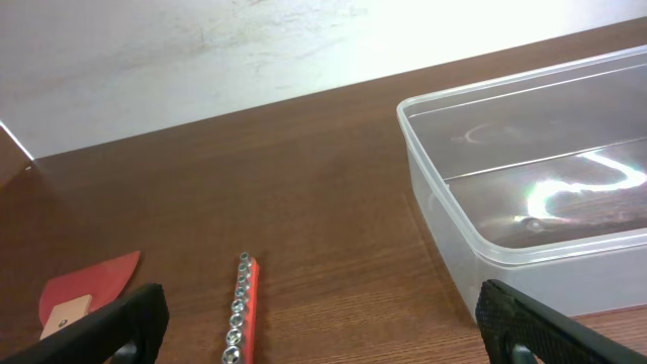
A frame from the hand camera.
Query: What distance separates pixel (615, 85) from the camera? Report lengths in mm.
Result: 294 mm
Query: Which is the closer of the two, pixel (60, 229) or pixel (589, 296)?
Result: pixel (589, 296)
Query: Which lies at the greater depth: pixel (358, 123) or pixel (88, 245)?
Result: pixel (358, 123)
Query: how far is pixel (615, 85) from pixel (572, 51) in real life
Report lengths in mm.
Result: 305 mm
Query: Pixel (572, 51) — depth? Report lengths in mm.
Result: 531 mm
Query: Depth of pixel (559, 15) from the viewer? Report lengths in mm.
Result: 561 mm
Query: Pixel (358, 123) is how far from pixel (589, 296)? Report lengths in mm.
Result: 351 mm
